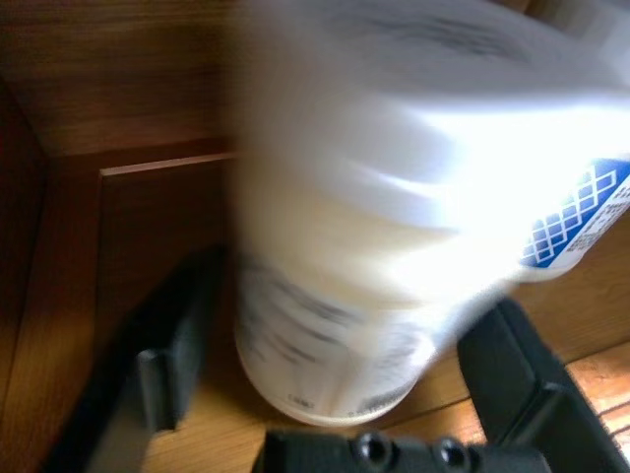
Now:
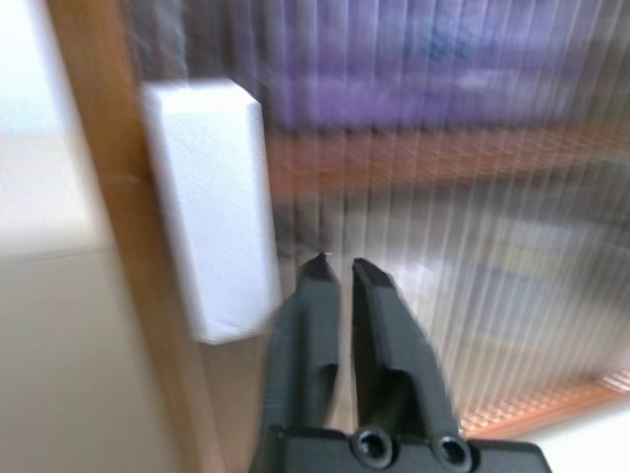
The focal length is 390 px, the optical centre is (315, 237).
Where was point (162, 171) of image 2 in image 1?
out of view
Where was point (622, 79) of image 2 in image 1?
out of view
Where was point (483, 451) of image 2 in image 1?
on the gripper
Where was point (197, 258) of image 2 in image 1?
out of view
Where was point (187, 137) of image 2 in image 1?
out of view
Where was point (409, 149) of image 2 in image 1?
out of view
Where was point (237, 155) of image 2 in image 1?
out of view
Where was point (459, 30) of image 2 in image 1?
out of view
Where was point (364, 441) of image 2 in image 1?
on the gripper
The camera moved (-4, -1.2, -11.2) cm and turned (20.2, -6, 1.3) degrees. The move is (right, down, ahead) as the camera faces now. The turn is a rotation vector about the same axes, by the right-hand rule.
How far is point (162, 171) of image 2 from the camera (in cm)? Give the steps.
In image 1: out of view, so can't triangulate
Estimated depth ≈ 7.8 cm
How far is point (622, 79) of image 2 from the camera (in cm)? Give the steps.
In image 1: out of view, so can't triangulate
Estimated depth ≈ 12.9 cm
